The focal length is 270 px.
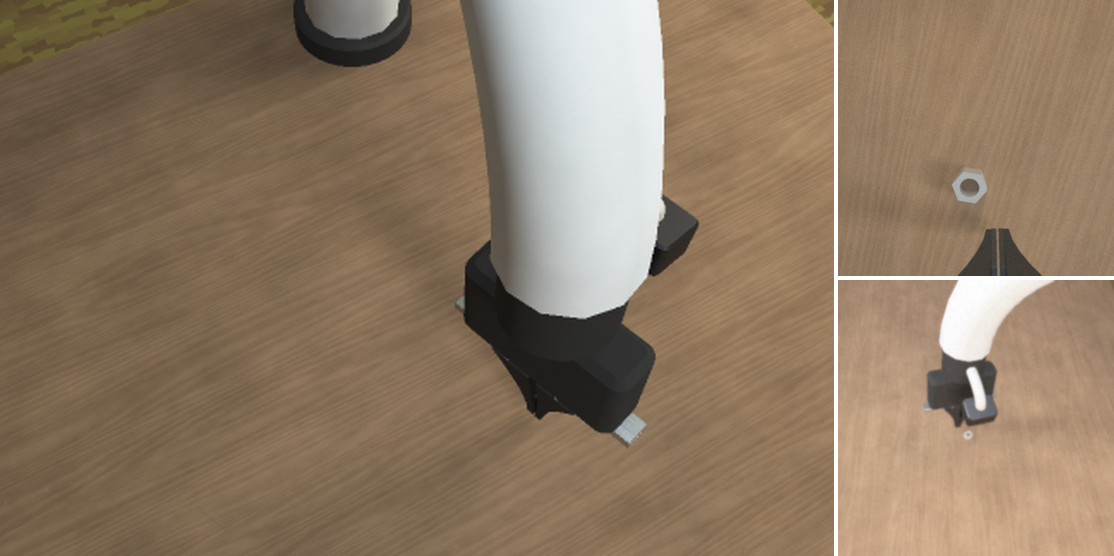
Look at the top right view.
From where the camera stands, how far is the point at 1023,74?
11.1 cm

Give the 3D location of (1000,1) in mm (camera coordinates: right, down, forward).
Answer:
(9, -53, 106)

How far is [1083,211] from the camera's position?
0.400ft

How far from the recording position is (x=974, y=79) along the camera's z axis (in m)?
0.11

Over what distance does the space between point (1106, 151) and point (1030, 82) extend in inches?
1.78

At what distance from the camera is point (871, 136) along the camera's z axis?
0.12 meters

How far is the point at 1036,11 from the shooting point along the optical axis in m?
0.11

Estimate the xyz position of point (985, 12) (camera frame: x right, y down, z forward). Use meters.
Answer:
(0.004, -0.049, 0.107)

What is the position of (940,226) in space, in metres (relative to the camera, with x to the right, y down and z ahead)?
(-0.016, 0.040, 0.126)

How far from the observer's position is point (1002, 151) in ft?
0.39

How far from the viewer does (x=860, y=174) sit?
122mm

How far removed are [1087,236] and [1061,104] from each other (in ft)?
0.21

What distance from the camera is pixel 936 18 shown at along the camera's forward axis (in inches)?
4.25

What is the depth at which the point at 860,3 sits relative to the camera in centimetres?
10.8
